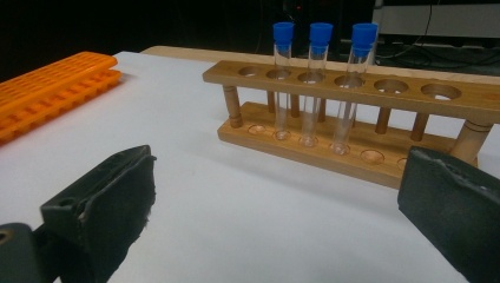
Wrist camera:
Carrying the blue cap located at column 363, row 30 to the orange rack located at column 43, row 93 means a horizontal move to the left in the frame.
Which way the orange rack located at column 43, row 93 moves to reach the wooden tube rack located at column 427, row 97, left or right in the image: right.
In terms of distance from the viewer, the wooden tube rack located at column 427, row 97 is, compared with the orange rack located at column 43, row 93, closer.
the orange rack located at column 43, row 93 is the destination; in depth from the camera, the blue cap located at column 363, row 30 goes farther
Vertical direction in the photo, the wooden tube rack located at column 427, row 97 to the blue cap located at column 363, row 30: up.
